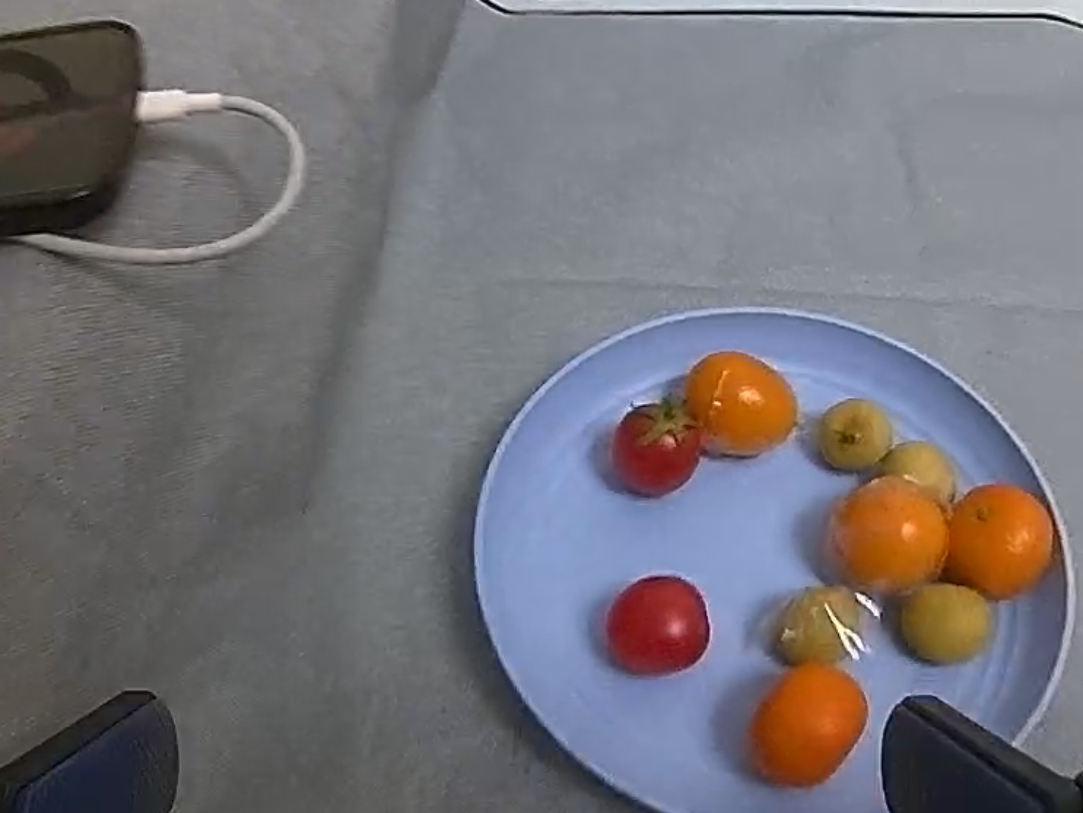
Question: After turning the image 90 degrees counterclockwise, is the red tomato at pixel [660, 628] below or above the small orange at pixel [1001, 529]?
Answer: below

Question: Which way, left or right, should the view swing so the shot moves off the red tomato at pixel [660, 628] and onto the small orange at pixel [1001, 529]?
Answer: right

